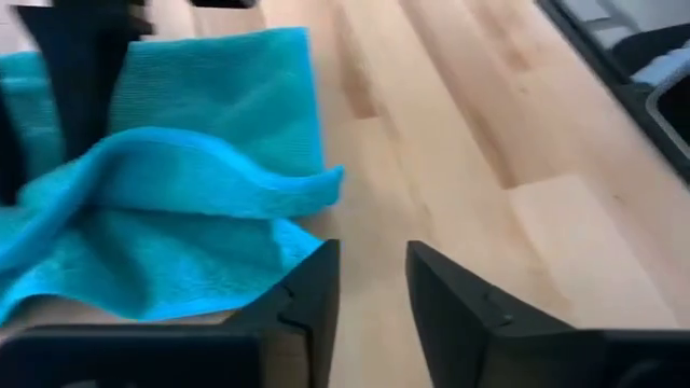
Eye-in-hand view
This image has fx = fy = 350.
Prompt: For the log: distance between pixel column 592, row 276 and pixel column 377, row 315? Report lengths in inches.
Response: about 3.8 inches

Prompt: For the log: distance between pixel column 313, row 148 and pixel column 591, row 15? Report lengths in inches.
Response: about 8.8 inches

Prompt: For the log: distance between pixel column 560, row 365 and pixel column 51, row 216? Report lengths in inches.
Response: about 6.2 inches

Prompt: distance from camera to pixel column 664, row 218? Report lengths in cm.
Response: about 16.8 centimeters

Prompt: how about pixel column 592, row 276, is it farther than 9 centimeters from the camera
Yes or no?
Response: yes

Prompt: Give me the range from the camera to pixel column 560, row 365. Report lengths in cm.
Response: about 4.3 centimeters

